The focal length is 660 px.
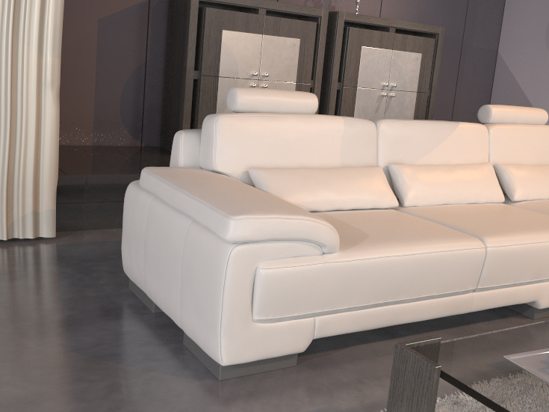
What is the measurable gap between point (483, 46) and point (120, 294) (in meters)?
4.69

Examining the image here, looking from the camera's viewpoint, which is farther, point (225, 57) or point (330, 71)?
point (330, 71)

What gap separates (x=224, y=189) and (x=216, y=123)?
451 mm

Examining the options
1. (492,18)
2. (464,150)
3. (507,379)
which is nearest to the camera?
(507,379)

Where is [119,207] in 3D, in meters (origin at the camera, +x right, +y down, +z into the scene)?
(-0.84, 0.01, 3.61)

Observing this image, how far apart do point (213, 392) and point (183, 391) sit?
88 mm

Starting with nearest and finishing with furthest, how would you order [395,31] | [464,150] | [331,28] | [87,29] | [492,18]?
[464,150]
[87,29]
[331,28]
[395,31]
[492,18]

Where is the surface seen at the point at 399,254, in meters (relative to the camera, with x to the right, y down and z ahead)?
(0.43, 0.16, 2.25)

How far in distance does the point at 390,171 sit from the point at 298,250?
1.07 metres

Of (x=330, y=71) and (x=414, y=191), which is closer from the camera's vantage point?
(x=414, y=191)

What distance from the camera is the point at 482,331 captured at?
2639 mm

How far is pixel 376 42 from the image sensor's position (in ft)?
16.3

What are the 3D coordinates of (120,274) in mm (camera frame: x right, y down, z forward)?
(-673, 297, 2921)

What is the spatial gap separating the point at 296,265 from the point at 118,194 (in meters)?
1.83

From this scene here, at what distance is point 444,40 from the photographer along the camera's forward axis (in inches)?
231

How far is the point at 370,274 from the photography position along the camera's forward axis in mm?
2193

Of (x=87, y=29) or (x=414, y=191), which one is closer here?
(x=414, y=191)

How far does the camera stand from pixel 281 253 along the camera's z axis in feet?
6.61

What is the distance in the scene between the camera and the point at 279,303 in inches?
80.2

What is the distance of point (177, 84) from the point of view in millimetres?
4400

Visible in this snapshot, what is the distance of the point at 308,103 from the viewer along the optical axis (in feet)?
9.33

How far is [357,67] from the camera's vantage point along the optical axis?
4943 mm

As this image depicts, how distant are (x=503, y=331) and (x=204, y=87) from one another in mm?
2909
